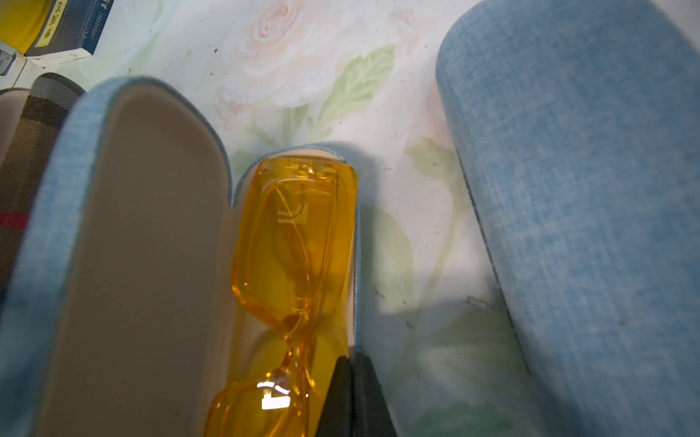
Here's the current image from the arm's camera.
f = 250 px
the point at <637, 394> camera distance (m):
0.053
the point at <552, 278> camera distance (m):
0.063
the point at <281, 71> camera distance (m):
0.166
the point at <436, 159> camera distance (m):
0.116
the point at <338, 406> camera distance (m):
0.070
the point at <471, 304> camera distance (m):
0.099
the point at <218, 50> distance from lens (m):
0.196
3D distance between the point at <218, 50> and the point at <338, 406> (m):
0.241
